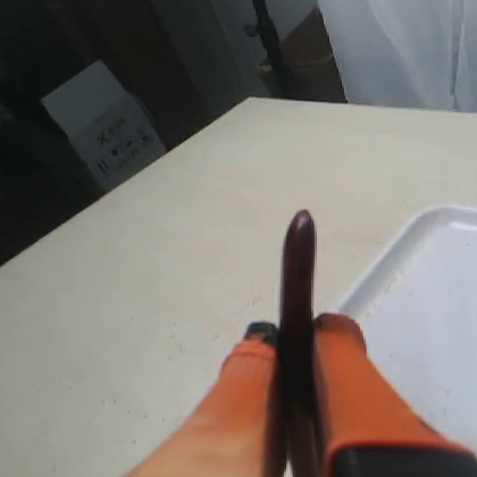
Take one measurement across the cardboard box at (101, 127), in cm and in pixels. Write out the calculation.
Actual span ~ 20.7 cm
Opposite edges: (74, 146), (138, 102)
Span in pixels = sqrt((138 - 74)**2 + (146 - 102)**2) = 78 px
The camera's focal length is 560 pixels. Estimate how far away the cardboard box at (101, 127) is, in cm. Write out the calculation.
Distance from the camera = focal length * actual span / span in pixels = 560 * 20.7 / 78 = 148.6 cm
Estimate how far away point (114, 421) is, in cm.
39.2
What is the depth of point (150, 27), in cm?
164.8
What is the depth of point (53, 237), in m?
0.676
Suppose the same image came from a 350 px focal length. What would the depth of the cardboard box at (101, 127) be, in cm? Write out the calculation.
Distance from the camera = focal length * actual span / span in pixels = 350 * 20.7 / 78 = 92.9 cm
